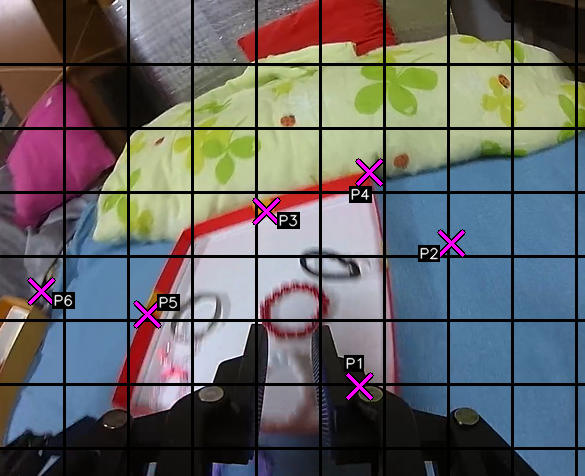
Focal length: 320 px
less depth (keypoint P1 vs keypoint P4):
Keypoint P1
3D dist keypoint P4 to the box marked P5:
30 cm
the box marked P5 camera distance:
33 cm
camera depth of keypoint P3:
40 cm
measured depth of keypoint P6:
59 cm
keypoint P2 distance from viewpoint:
27 cm
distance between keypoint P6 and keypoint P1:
82 cm
